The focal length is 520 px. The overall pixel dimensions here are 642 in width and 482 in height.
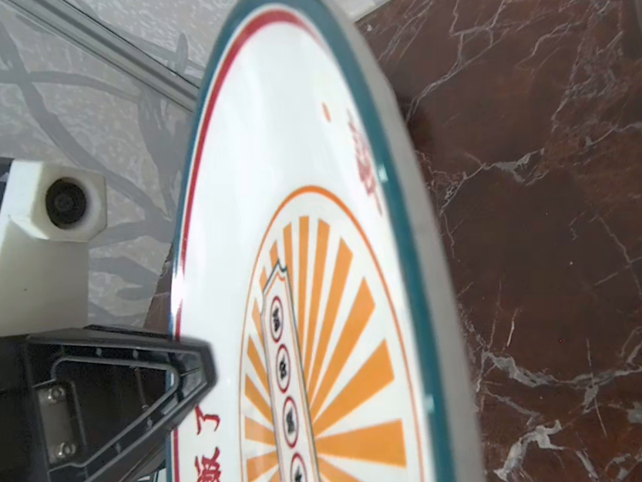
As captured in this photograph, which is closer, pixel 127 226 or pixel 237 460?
pixel 237 460

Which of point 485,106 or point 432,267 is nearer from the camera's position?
point 432,267

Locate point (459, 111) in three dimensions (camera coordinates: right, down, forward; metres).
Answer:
(0.105, -0.090, 0.382)

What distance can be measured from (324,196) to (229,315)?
8.4cm

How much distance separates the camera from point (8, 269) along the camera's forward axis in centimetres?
25.0

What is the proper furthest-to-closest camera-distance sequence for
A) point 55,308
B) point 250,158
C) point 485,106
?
1. point 485,106
2. point 55,308
3. point 250,158

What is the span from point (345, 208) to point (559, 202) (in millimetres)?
213

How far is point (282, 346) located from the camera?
154 mm

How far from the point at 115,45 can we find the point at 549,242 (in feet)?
2.363

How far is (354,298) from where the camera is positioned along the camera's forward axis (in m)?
0.109

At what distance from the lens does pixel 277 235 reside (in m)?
0.156

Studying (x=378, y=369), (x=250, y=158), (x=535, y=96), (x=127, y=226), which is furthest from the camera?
(x=127, y=226)

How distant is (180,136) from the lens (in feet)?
2.888

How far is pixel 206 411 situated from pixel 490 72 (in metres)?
0.292

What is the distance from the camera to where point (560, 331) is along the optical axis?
25.1 cm

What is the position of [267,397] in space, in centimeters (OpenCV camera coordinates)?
(-1.5, 4.6, 16.7)

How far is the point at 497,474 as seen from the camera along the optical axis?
0.821ft

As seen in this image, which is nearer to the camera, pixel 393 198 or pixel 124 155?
pixel 393 198

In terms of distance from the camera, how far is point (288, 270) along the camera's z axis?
0.149 m

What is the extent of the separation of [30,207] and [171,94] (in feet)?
2.135

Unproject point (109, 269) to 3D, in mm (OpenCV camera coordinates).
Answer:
(-289, 40, 802)

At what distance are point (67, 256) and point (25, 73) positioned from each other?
602 millimetres

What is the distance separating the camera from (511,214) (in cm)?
30.6
